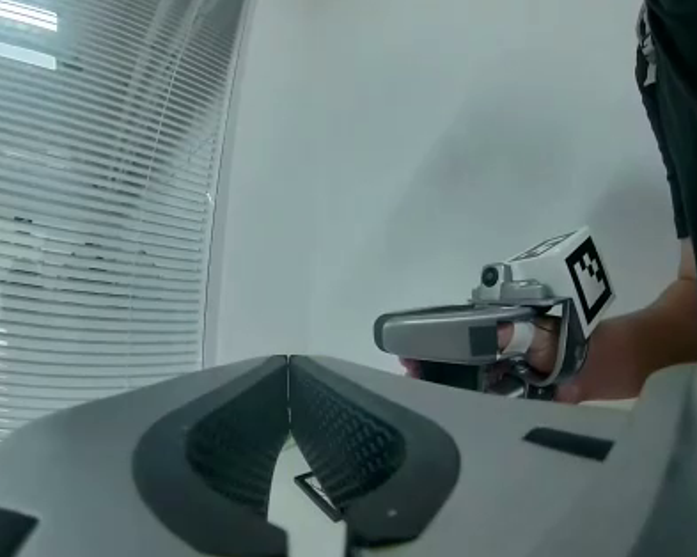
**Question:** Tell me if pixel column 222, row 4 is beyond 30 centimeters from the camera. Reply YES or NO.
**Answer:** YES

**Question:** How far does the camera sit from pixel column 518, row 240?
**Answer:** about 44.9 centimeters

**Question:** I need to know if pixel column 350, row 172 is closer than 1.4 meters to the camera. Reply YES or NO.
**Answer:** YES

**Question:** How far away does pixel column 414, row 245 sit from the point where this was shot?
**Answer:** about 57.1 centimeters

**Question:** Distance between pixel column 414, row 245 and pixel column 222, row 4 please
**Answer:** about 93.9 centimeters

